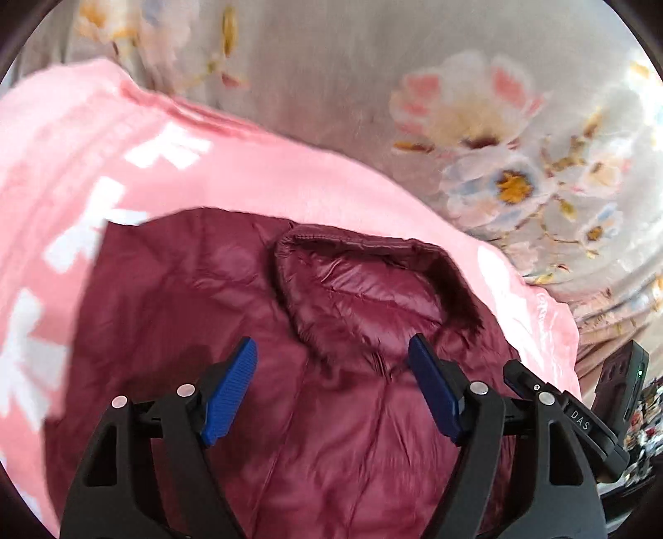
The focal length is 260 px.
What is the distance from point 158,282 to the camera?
16.2 cm

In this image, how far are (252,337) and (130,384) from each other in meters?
0.10

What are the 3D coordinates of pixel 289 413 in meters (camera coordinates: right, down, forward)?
(-0.029, 0.101, 0.157)

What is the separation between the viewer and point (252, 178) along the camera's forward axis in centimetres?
27.4

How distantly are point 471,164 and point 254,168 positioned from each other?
308mm

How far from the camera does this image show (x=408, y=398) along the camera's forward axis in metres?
0.21

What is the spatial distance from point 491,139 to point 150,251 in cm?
41.4

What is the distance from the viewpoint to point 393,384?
0.687 feet

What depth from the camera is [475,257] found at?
0.43m

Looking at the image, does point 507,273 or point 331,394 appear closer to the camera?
point 331,394

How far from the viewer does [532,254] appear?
46.0 centimetres

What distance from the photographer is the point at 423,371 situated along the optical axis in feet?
0.32

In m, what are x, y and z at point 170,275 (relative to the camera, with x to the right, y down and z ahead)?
(-0.124, 0.004, 0.170)

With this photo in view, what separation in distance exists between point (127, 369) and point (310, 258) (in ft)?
0.58

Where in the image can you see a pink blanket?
(103, 137)

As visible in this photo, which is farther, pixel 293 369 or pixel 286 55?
pixel 286 55

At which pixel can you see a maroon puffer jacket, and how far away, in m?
[331,394], 0.180 m

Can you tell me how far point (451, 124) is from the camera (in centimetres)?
26.3

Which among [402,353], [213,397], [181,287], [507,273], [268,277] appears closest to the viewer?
[213,397]
